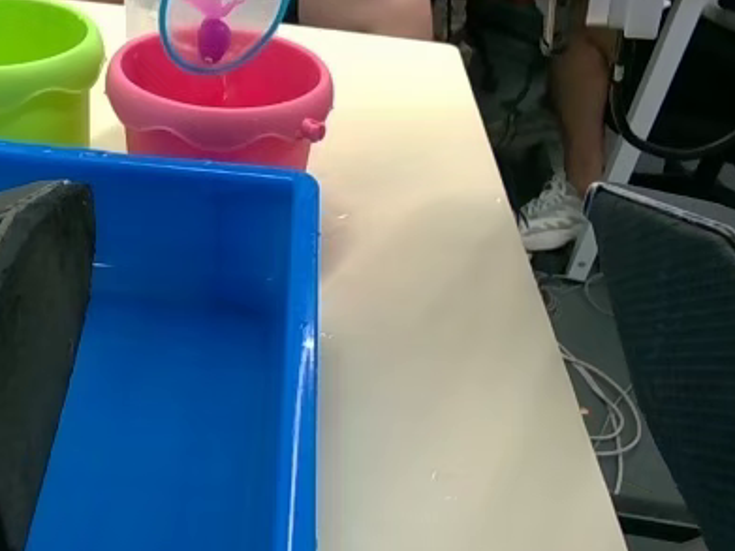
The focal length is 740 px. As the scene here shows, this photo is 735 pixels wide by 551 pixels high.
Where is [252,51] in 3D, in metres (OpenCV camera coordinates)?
(-0.059, -0.114, 0.365)

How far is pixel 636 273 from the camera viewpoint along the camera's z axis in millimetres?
91

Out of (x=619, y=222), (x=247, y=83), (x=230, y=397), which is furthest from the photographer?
(x=247, y=83)

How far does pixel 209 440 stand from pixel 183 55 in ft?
0.65

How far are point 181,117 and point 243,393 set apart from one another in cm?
12.4

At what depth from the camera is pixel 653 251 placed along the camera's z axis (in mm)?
87

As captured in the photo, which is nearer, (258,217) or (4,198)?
(4,198)

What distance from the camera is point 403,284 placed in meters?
0.39

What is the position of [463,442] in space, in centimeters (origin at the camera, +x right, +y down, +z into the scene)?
(3.9, 6.9, 31.5)

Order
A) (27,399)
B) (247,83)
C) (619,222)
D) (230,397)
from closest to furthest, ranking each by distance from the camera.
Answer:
(27,399) < (619,222) < (230,397) < (247,83)

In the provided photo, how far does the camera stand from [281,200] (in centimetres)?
30.3

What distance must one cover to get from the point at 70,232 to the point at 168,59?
313 mm

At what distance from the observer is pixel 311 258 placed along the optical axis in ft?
0.86

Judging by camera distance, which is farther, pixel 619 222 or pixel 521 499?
pixel 521 499

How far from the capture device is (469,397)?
33.6cm

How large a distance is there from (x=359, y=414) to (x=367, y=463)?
2.6 cm

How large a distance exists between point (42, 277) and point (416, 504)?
0.766 ft

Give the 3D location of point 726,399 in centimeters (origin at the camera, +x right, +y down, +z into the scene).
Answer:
(3.4, 1.2, 7.5)

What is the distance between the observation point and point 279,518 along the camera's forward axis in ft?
0.61

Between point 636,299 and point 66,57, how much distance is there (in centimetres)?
32.3

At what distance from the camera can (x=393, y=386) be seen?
332 millimetres

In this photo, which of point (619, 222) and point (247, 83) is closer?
point (619, 222)

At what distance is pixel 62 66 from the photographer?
337 millimetres
